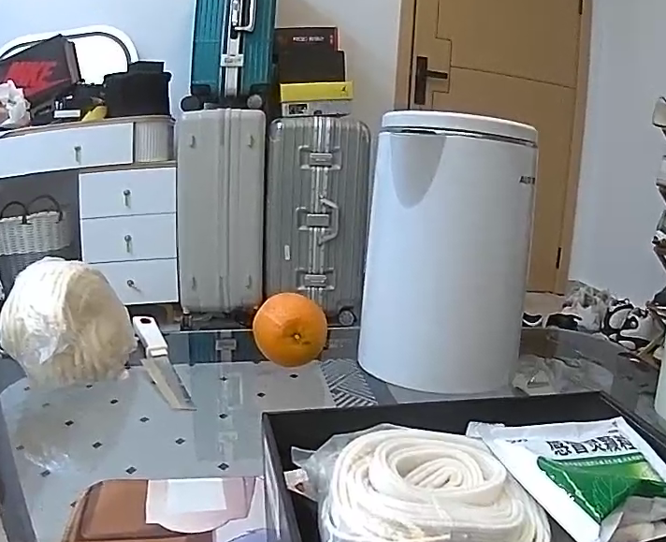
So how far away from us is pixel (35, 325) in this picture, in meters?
I'd estimate 0.405 m.
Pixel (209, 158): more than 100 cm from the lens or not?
Yes
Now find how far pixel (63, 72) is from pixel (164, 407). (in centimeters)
Straight line: 204.4 cm.
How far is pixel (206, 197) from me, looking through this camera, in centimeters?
It's about 190.2 cm away.
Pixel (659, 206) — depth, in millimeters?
The depth is 2027 mm.
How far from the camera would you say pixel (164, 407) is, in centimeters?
The depth is 40.4 cm.
